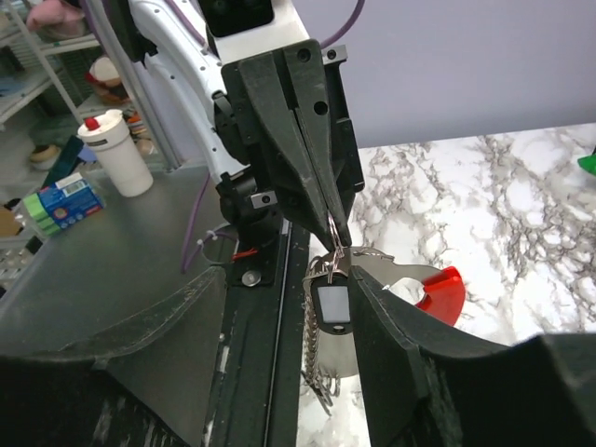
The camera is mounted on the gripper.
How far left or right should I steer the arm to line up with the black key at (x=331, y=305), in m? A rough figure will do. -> 0.02 m right.
